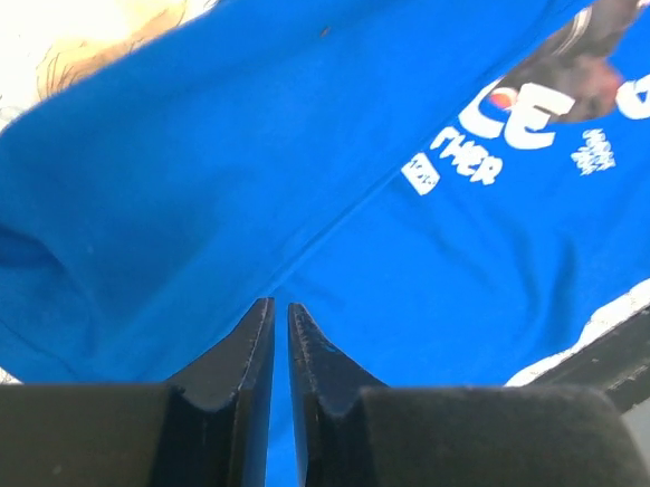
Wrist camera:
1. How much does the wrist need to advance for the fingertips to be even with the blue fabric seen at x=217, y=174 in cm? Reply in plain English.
Looks like 7.2 cm.
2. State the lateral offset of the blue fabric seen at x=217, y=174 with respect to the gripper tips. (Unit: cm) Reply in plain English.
About 2.9 cm left.
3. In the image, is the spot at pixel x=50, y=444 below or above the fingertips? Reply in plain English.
In the image, the spot at pixel x=50, y=444 is below the fingertips.
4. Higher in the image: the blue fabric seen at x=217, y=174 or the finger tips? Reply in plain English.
In the image, the blue fabric seen at x=217, y=174 appears higher than the finger tips.
